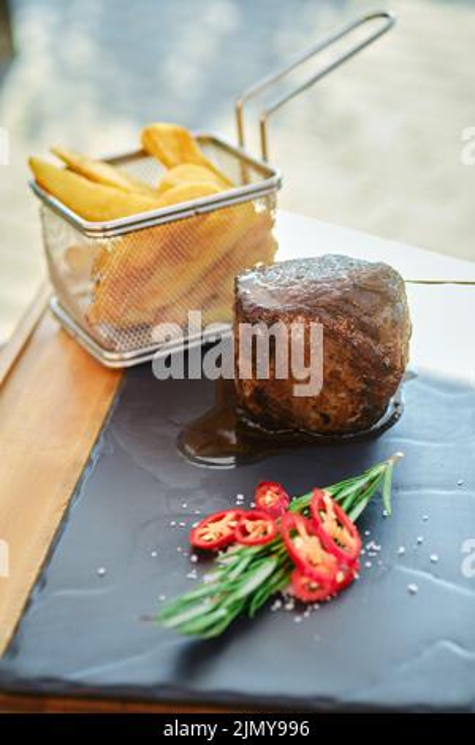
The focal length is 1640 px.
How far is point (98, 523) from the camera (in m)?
0.602
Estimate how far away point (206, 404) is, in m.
0.676
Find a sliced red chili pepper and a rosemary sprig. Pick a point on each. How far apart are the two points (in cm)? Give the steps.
Sliced red chili pepper: at (334, 528), depth ≈ 57.3 cm
Rosemary sprig: at (262, 565), depth ≈ 55.6 cm
Offset in the image plane ≈ 2.8 cm
Depth offset = 57.3 - 55.6 = 1.7 cm
Distance = sqrt(offset in the image plane^2 + depth offset^2) = sqrt(2.8^2 + 1.7^2) = 3.3 cm
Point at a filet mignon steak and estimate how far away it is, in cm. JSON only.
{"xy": [345, 341], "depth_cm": 62.1}
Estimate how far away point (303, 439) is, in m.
0.642
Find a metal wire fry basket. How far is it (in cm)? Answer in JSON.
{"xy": [171, 241], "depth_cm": 68.9}
